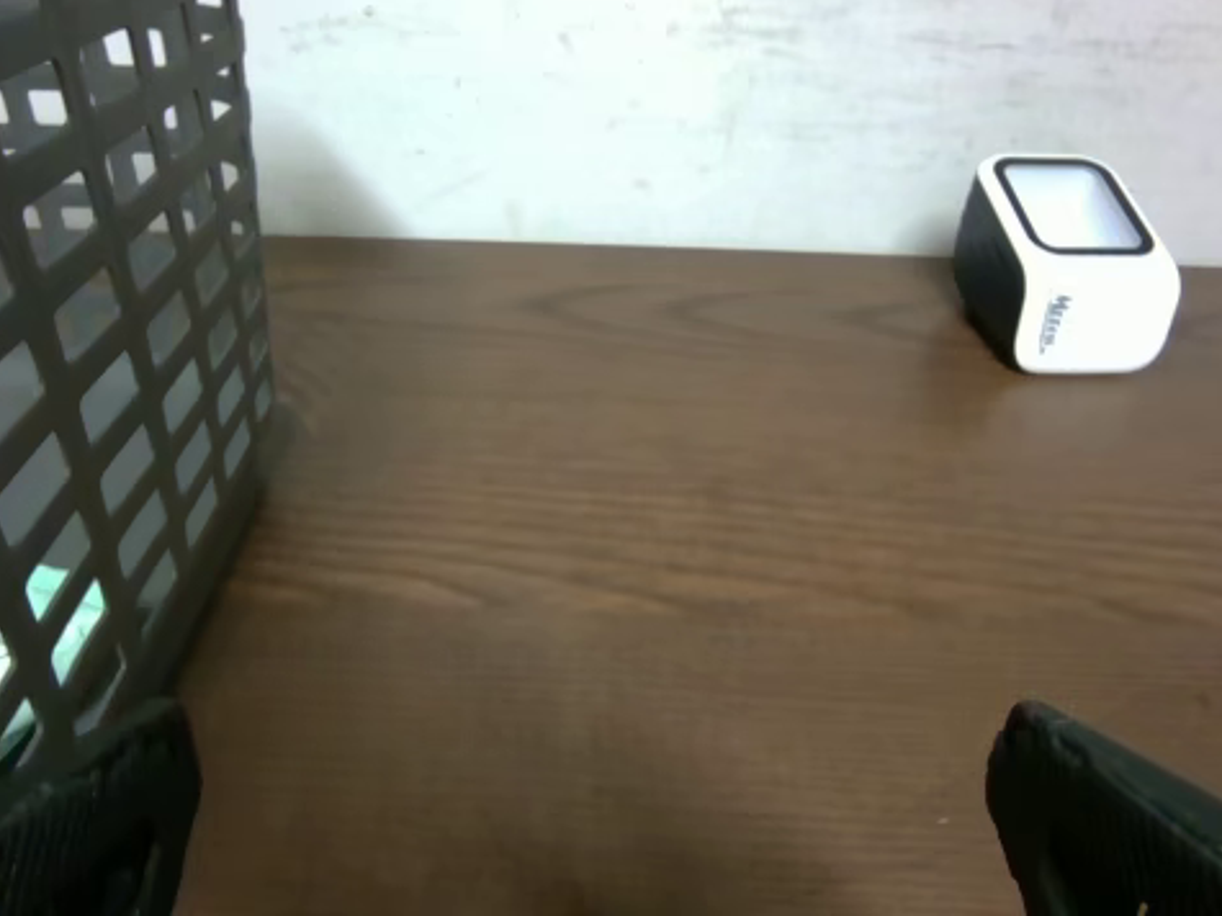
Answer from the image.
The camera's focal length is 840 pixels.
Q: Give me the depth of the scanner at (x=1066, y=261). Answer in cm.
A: 43.6 cm
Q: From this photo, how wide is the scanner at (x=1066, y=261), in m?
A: 0.119 m
